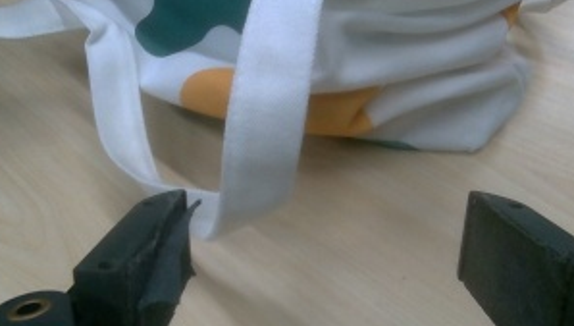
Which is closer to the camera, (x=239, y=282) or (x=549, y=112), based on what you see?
(x=239, y=282)

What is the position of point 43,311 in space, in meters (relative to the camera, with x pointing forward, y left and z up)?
(0.062, 0.037, -0.023)

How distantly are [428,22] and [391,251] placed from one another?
0.100m

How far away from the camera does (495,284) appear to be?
8.5 centimetres

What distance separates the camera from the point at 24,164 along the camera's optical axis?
9.58 inches

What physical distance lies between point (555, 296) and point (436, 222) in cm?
13.1

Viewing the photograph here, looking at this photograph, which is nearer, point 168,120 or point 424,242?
point 424,242

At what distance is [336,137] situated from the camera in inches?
9.42

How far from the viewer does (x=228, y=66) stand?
19.2cm

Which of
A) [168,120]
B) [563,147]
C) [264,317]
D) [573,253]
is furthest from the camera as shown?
[168,120]

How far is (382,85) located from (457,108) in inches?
1.90

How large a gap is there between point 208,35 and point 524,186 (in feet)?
0.582

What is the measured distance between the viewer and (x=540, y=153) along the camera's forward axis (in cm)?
22.0

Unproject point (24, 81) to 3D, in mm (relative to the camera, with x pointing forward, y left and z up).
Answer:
(300, 188, 58)

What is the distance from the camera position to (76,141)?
9.99 inches

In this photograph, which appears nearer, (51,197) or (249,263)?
(249,263)

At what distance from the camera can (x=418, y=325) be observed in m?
0.165

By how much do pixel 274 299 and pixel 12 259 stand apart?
0.431 feet

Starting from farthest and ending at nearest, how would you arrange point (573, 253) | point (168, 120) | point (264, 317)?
point (168, 120) → point (264, 317) → point (573, 253)

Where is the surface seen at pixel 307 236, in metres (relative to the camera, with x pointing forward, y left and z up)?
(0.197, -0.010, -0.035)

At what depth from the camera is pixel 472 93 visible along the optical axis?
204 millimetres

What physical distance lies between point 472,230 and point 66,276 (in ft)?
0.588

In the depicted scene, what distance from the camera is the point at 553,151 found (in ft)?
0.725
